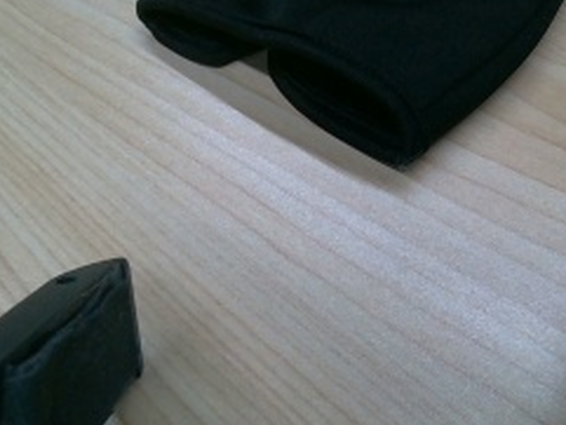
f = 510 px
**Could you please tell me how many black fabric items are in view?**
Just one

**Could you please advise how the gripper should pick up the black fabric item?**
Pinch a fold of the soft fabric gently and lift it slowly.

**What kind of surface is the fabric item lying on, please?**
A light wood-grain surface

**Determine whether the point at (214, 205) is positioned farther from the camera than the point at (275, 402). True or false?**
True

